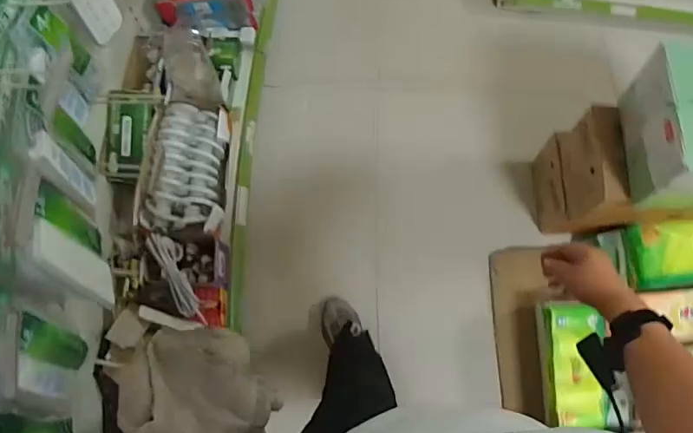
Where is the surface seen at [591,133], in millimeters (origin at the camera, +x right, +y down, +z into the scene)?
(532, -174, 1062)

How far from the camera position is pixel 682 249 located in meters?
1.16

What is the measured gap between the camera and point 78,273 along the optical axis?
0.75m

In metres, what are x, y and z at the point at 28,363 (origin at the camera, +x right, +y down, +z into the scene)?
(-0.463, 0.220, 0.641)

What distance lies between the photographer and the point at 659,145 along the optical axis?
0.87m

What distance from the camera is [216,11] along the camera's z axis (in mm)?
1426

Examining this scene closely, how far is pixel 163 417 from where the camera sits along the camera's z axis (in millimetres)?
428

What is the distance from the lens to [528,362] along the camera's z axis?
133.1 cm

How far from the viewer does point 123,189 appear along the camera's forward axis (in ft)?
4.67

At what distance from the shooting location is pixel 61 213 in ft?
2.41

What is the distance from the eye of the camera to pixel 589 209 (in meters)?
1.09
